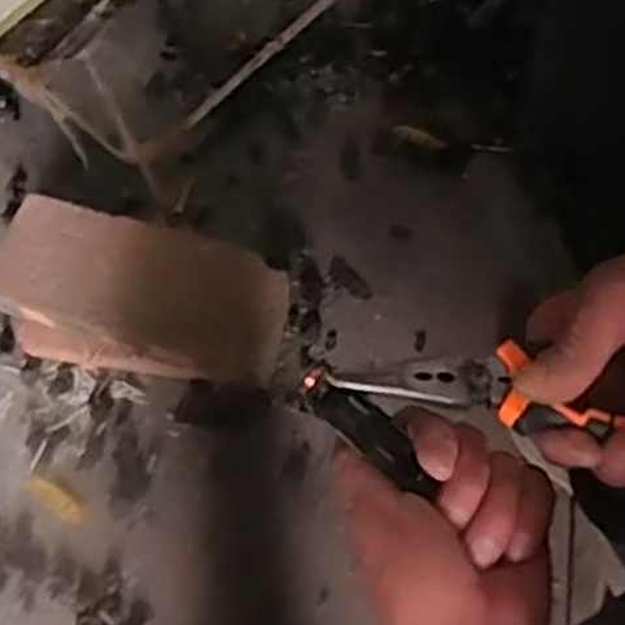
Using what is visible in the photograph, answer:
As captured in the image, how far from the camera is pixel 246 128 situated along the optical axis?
935 millimetres

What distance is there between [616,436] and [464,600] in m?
0.09

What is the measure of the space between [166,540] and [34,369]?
19.4 centimetres

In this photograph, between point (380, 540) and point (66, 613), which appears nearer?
point (380, 540)

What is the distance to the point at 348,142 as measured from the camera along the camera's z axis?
90.7 centimetres

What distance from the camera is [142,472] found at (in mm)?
821

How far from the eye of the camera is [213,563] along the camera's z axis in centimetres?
80.5

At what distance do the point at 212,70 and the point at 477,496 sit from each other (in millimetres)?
673

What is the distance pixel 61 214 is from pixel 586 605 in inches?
21.04

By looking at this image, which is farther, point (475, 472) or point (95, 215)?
point (95, 215)

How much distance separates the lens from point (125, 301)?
79.0 centimetres

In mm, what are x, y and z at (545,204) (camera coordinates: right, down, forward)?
(224, -103, 871)

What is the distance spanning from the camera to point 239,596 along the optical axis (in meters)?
0.80

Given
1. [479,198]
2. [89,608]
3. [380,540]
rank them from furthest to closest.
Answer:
[479,198] > [89,608] > [380,540]

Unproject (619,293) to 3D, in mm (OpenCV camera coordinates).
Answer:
(128, -8, 382)

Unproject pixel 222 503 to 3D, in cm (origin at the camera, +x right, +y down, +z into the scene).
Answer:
(-7.0, 15.1, 81.8)

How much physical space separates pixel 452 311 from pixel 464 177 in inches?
5.08

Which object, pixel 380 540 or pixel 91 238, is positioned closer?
pixel 380 540

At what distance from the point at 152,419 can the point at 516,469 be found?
1.645 ft

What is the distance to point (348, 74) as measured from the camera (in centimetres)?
93.5

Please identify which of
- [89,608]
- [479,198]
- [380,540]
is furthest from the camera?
[479,198]

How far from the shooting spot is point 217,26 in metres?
0.95

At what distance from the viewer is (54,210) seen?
2.715 ft
